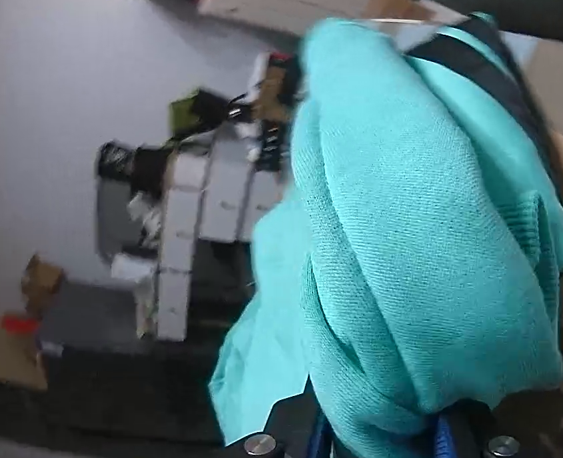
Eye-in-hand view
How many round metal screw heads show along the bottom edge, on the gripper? two
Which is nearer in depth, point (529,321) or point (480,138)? In this photo, of point (529,321) and point (480,138), the one closer to the camera is point (529,321).
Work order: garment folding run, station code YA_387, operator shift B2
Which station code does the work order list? YA_387
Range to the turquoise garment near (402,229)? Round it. The turquoise garment near (402,229) is at a depth of 8 cm.
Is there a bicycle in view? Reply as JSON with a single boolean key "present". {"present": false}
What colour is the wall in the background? pale grey
